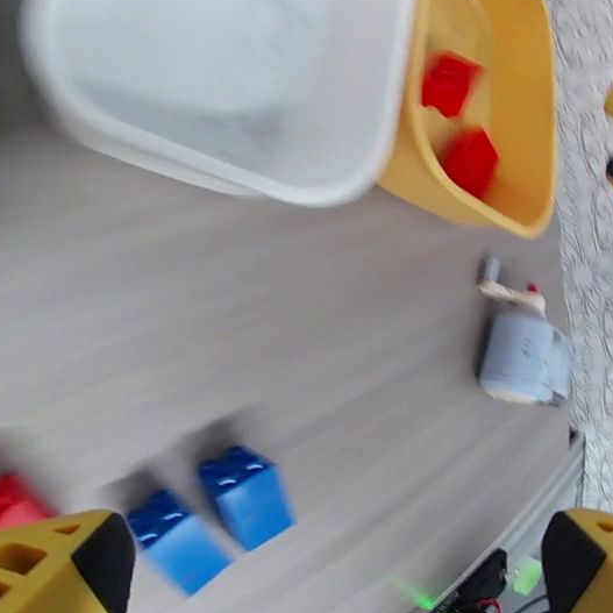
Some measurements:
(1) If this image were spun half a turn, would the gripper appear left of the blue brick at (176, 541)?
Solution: Yes.
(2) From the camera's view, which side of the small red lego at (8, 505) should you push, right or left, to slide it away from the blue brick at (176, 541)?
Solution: Right.
